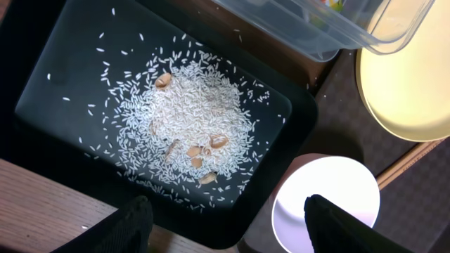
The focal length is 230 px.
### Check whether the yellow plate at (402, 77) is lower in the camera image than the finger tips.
No.

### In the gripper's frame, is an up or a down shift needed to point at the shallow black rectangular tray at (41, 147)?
Shift down.

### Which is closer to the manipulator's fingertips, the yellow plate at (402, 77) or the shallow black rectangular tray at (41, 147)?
The shallow black rectangular tray — that one's closer.

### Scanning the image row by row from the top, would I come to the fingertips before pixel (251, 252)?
Yes.

